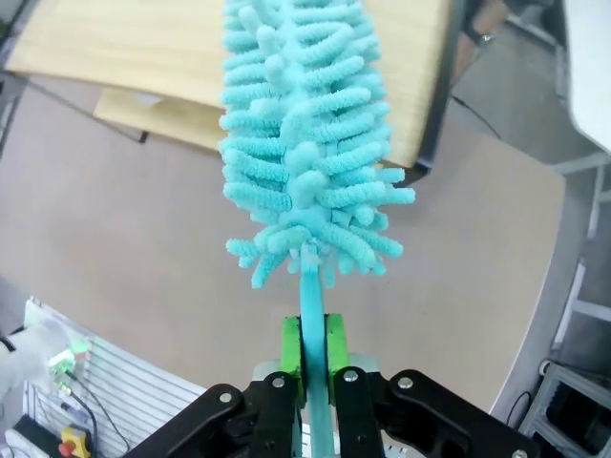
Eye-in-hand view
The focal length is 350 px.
Does the surface at (153, 116) or the surface at (87, 111) sit farther from the camera?
the surface at (87, 111)
What is the depth value of the surface at (93, 316)?
approximately 0.567 m
What depth would a depth sensor at the camera report for the surface at (161, 68)?
approximately 0.212 m
